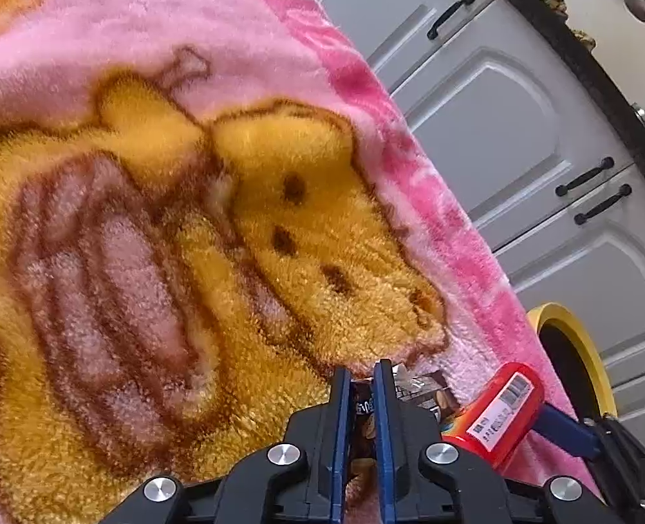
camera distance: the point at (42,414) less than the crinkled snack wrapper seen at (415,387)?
Yes
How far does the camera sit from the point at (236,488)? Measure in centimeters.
6.7 centimeters
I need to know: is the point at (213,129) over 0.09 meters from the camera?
Yes
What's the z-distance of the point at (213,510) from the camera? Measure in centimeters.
6.7 centimeters
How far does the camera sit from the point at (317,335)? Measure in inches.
5.6 inches
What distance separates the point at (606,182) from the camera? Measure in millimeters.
565 millimeters
